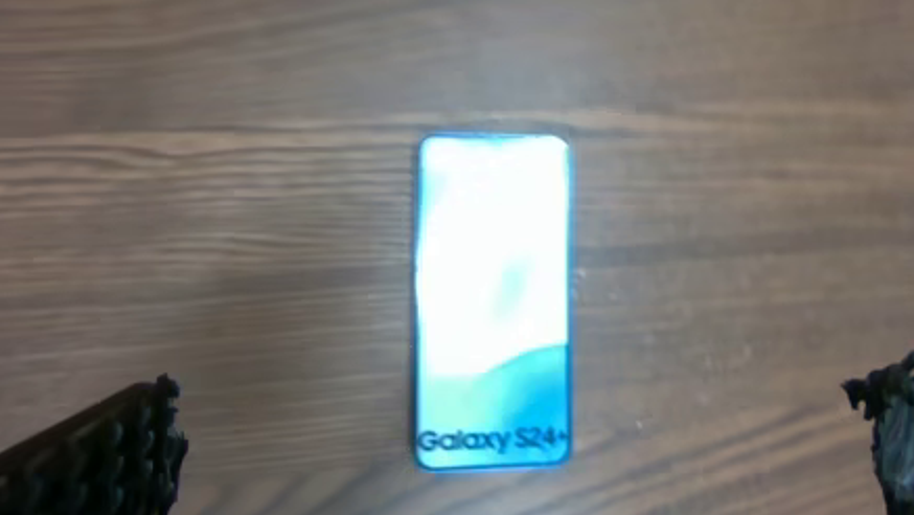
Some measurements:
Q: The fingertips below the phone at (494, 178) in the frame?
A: Yes
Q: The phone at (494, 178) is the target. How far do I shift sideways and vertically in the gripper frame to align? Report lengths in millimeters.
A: 4 mm to the left and 74 mm down
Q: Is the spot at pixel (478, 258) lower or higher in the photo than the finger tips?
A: Higher
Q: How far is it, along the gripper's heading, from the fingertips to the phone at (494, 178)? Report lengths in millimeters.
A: Approx. 231 mm
